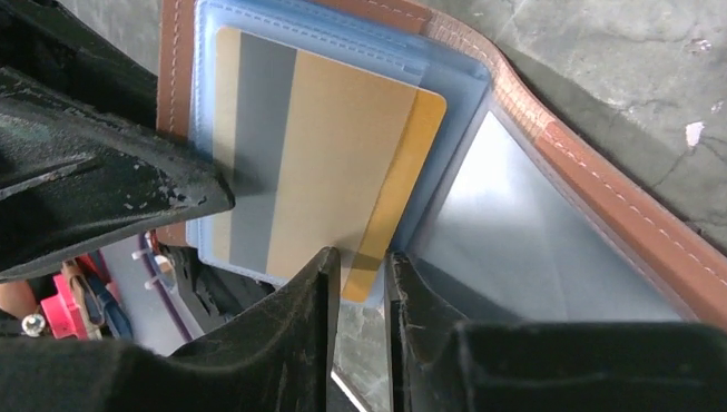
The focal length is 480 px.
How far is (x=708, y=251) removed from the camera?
0.083 m

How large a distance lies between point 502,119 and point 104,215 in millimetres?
113

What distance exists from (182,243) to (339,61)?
0.092 meters

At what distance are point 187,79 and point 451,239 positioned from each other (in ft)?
0.263

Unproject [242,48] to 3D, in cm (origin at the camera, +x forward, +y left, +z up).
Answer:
(11.0, 2.7, 3.6)

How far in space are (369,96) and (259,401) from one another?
0.072 metres

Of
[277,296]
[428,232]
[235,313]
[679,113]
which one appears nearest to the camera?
[679,113]

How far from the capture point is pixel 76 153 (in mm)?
129

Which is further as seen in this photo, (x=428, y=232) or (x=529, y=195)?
(x=428, y=232)

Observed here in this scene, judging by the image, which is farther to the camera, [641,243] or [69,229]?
[69,229]

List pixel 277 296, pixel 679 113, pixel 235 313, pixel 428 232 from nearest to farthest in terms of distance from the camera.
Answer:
pixel 679 113 < pixel 277 296 < pixel 428 232 < pixel 235 313

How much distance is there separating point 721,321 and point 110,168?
14.3 centimetres

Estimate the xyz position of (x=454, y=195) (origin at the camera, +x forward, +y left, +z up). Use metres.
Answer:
(0.128, -0.024, 0.003)

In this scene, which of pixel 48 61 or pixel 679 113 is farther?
pixel 48 61

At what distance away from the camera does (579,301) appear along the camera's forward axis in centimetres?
10.8

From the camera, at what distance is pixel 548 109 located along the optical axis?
0.331ft

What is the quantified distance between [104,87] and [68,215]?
0.126 ft

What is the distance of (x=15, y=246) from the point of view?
14.6 cm

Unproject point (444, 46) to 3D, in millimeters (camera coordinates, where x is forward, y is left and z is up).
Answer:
(112, -19, 37)

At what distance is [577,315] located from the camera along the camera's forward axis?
0.110m

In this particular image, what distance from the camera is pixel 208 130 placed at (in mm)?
127

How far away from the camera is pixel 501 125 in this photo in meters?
0.110

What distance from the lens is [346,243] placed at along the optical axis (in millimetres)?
147
